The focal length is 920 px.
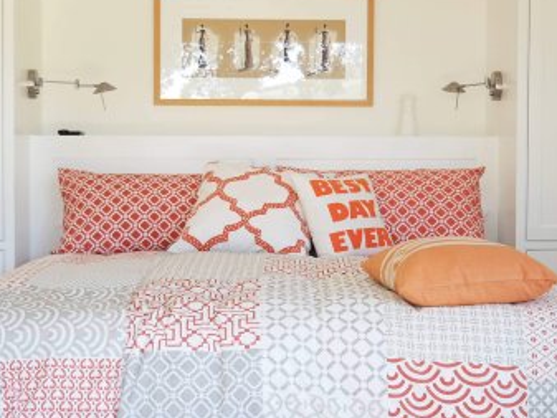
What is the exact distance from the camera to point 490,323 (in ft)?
6.98

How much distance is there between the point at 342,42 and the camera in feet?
13.4

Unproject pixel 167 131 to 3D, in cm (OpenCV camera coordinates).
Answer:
(-49, -34, 406)

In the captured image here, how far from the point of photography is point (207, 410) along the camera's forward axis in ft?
6.79

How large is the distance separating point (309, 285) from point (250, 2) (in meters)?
2.03

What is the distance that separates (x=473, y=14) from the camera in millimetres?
4091

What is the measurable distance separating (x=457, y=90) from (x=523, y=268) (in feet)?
6.18

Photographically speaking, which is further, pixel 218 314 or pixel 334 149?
pixel 334 149

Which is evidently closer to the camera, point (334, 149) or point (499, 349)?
point (499, 349)

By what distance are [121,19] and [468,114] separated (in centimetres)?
160

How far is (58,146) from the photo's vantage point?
3795mm

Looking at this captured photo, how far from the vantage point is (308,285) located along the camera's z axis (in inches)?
93.8

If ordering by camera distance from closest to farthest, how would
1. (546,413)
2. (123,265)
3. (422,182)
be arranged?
(546,413)
(123,265)
(422,182)

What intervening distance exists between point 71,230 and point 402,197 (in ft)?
4.09

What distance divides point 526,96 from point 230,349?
78.1 inches

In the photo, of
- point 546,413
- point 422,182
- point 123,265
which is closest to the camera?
point 546,413

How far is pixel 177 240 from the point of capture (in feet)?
10.8

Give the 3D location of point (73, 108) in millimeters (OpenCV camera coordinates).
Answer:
(-910, -447, 4074)

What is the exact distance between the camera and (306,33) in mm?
4075

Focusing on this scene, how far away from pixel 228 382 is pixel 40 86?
2238mm

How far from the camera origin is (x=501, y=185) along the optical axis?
3.79 meters

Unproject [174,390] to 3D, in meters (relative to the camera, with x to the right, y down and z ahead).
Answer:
(-0.24, 0.41, 2.08)

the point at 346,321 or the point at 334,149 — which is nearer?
the point at 346,321
